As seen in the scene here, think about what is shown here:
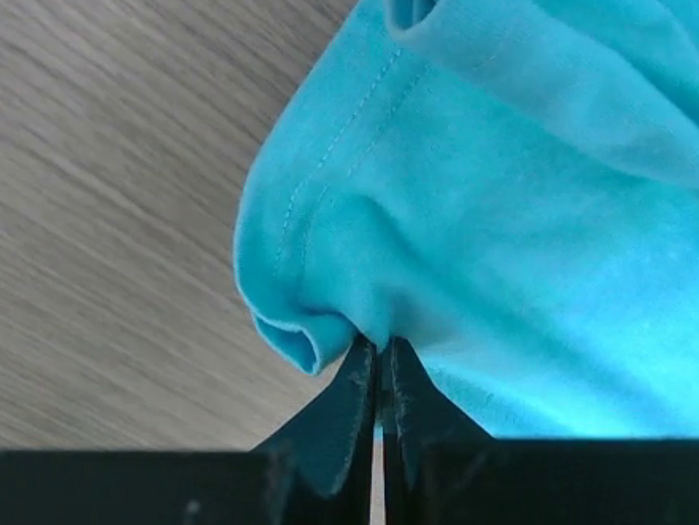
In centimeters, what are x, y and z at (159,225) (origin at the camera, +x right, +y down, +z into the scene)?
(-4.3, -0.8, 14.6)

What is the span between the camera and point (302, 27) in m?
0.124

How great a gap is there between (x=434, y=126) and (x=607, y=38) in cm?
3.8

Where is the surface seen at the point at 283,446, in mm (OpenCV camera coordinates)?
(-9, 25, 84)

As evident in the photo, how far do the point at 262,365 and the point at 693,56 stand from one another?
121 mm

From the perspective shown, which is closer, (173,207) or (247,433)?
(173,207)

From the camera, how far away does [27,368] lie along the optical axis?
16.7cm

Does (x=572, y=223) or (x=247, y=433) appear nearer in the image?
(x=572, y=223)

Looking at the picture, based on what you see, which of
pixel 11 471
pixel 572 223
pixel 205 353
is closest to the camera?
pixel 11 471

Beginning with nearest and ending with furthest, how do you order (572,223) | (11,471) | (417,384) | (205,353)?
1. (11,471)
2. (417,384)
3. (572,223)
4. (205,353)

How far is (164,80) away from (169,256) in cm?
4.1

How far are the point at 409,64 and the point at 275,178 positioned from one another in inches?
1.43

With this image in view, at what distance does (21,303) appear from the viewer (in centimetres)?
15.8

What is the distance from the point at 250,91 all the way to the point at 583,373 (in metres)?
0.104

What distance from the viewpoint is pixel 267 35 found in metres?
0.125

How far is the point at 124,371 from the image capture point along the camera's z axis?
6.53 inches

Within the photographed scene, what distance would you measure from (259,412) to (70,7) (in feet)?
0.344

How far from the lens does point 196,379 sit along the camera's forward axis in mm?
166

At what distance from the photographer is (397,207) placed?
5.46 inches

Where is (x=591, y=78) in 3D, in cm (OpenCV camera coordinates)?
(4.7, -3.6, 11.8)

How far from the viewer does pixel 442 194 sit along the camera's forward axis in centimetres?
13.7

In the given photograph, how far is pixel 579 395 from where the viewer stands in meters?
0.156

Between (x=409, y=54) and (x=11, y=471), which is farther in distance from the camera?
(x=409, y=54)
